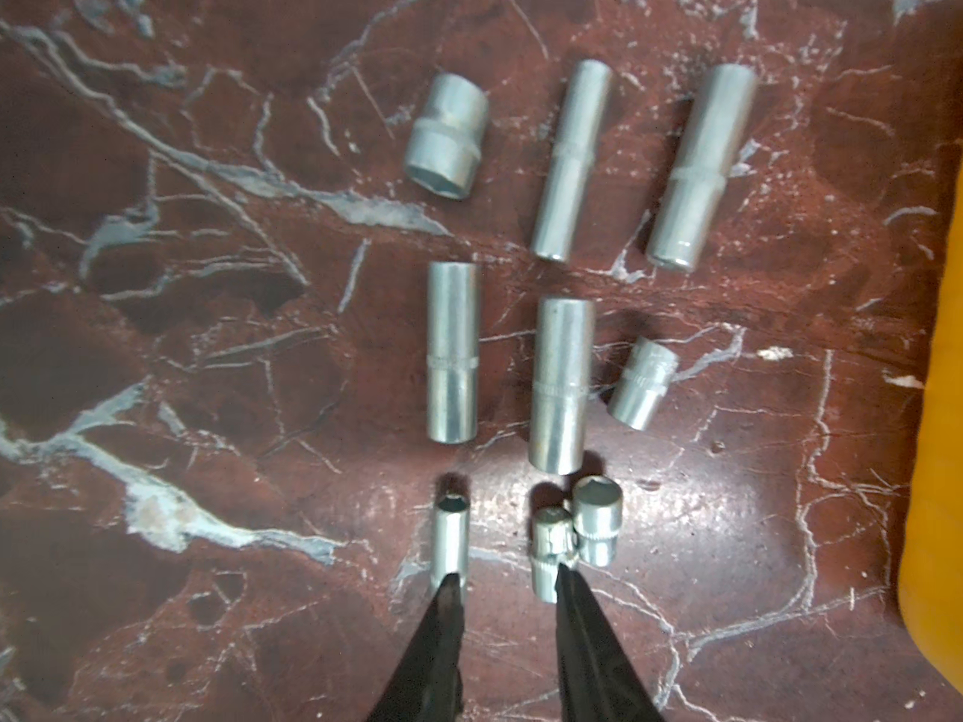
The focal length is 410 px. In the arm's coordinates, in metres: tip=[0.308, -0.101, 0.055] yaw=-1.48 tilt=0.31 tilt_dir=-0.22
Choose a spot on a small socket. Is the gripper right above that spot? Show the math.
Small socket: pixel (450, 543)
Spot straight below the gripper: (500, 498)
Error right in the image ~ -0.016 m
Error up in the image ~ -0.010 m
Image right, in the arm's axes = (cos(yaw), sin(yaw)) = (cos(-1.48), sin(-1.48)) = (0.091, -0.996)
Image up, in the arm's axes = (-sin(yaw), cos(yaw)) = (0.996, 0.091)
Move = error right * image right + error up * image up = -0.016 * (0.091, -0.996) + (-0.010) * (0.996, 0.091) = (-0.011, 0.015) m
New position = tip + move = (0.308, -0.101) + (-0.011, 0.015) = (0.297, -0.086) m
Distance to move = sqrt((-0.011)**2 + 0.015**2) = 0.019 m
Lined up (within 0.02 m)? 0.019 < 0.02, so yes
